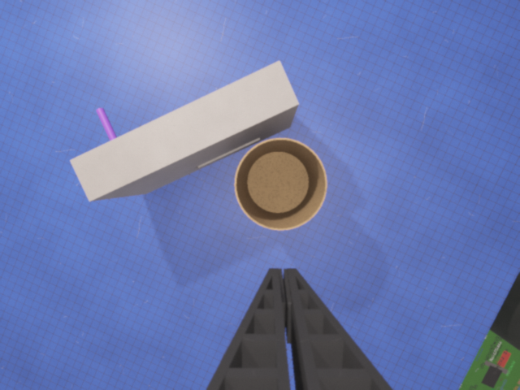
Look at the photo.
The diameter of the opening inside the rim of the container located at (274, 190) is 0.066 metres.
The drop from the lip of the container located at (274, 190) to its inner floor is 0.100 metres.
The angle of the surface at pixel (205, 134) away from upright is 90°.
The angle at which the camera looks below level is 86°.
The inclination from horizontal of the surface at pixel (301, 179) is 0°.
